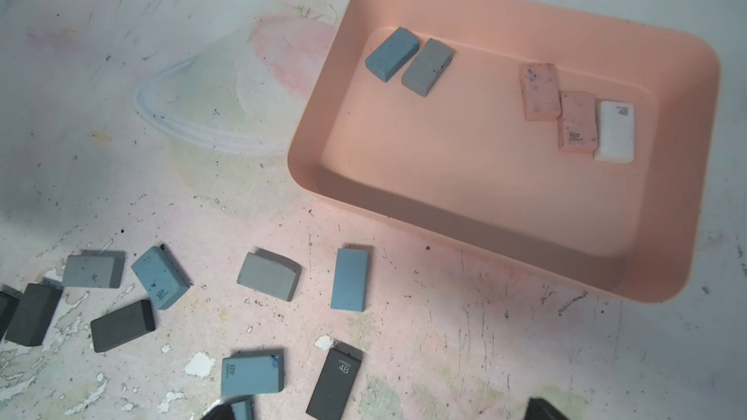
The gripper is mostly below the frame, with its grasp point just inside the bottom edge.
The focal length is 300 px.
[request] To aim at the pink eraser at 539,82, must I shift up or down in what my camera sees? Answer in a sentence.
[reply] To point straight at the pink eraser at 539,82, the robot's hand shifts in its camera picture up.
[request] Along the approach vector, what's the offset from the TCP to the blue eraser at 399,46, in cm? Answer in a sentence.
[reply] The along-axis distance from the fingertips to the blue eraser at 399,46 works out to 25.2 cm.
[request] What lateral and vertical jog brings the TCP onto the line toward the white eraser at 616,117, in cm? Answer in a sentence.
[reply] The planar move that aligns the end effector with the white eraser at 616,117 is 19.4 cm to the right and 6.4 cm up.
[request] Q: in the gripper frame, how should the end effector translate to align with the blue eraser at 399,46, in cm? Answer in a sentence.
[reply] For a straight-on approach to the blue eraser at 399,46, shift the end effector 2.3 cm to the right and 11.3 cm up.
[request] What lateral offset do the fingertips have to make up to be aligned with the pink eraser at 539,82, in cm? Answer in a sentence.
[reply] For the fingers to line up with the pink eraser at 539,82, the hand should shift 13.9 cm to the right.
